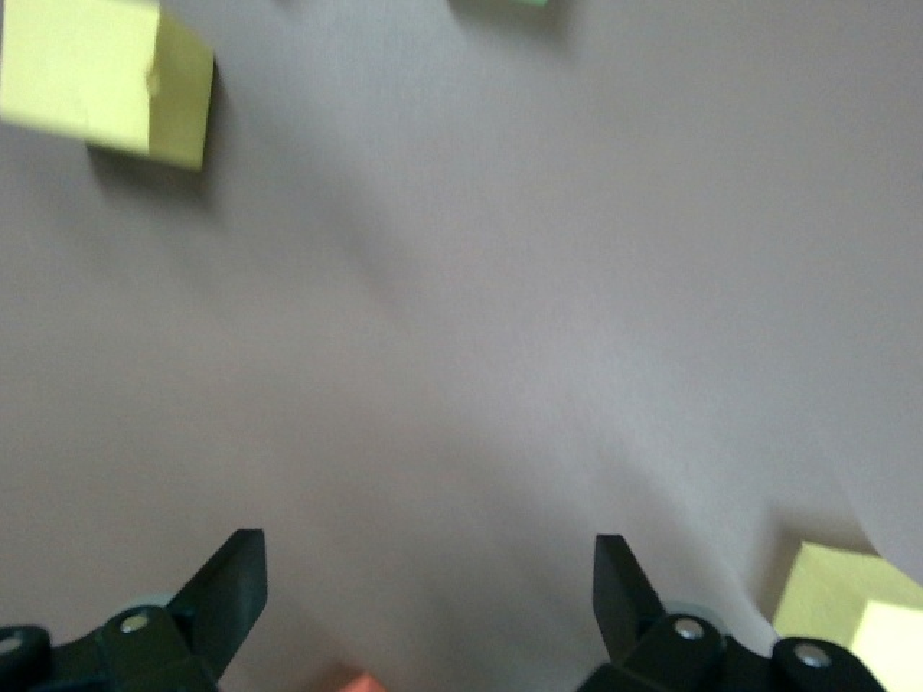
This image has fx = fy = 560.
gripper-frame offset to the yellow block at (107,72) (centimetres; use signs: + is left and down and forward) = 15, -18, 9
